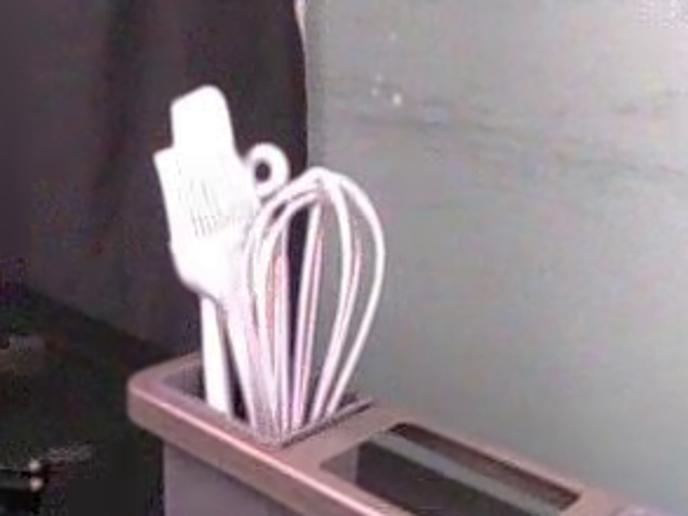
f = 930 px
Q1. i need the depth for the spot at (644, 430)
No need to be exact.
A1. 0.83 meters

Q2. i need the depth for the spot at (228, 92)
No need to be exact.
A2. 0.92 meters

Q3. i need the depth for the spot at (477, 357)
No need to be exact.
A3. 0.92 meters

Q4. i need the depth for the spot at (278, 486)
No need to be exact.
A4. 0.28 meters

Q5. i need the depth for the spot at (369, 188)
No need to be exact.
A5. 0.95 meters

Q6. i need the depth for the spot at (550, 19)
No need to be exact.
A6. 0.80 meters

